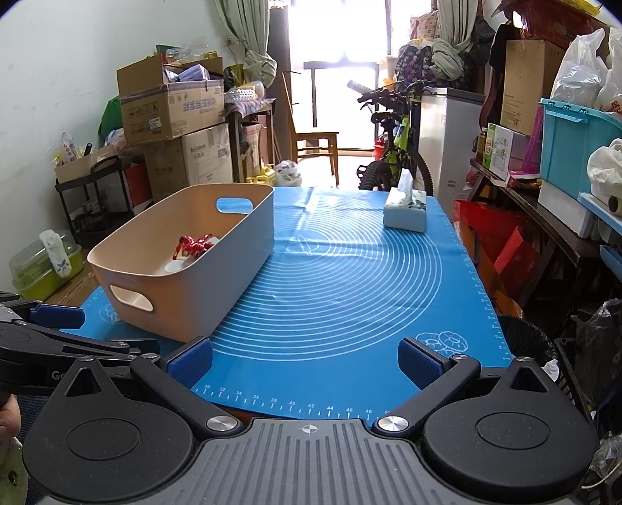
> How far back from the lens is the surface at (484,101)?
It's roughly 108.3 centimeters from the lens.
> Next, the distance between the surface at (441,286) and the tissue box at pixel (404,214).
That's roughly 20.3 centimeters.
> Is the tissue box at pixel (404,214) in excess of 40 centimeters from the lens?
yes
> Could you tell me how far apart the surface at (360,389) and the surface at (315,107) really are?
Approximately 337.8 centimeters.
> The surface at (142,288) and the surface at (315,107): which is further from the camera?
That's the surface at (315,107).
